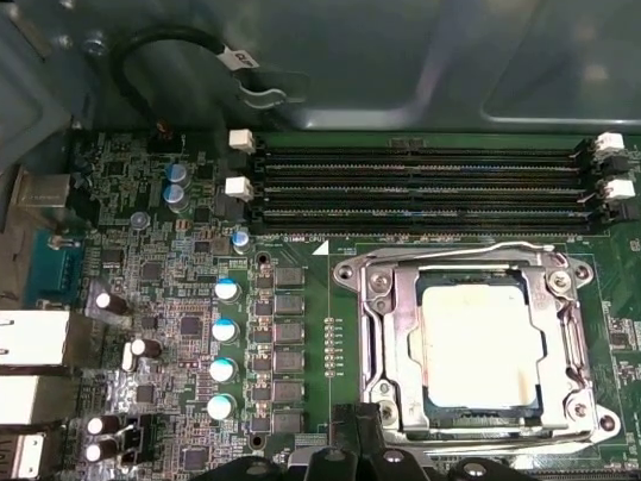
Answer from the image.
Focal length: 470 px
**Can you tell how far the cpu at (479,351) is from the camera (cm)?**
17.1 cm

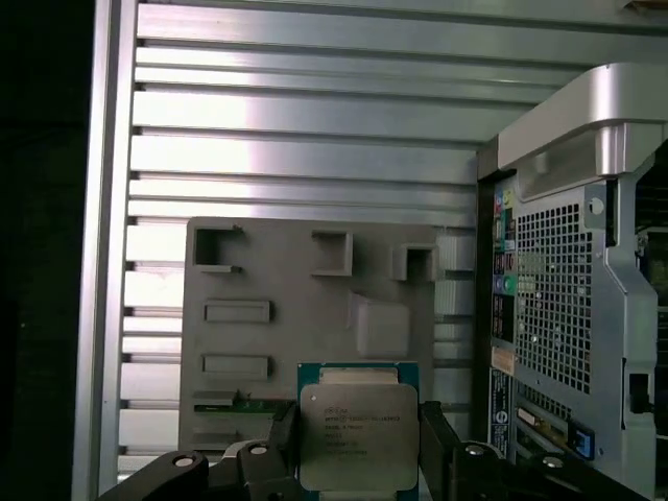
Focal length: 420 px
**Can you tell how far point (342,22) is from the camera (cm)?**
37.3 cm

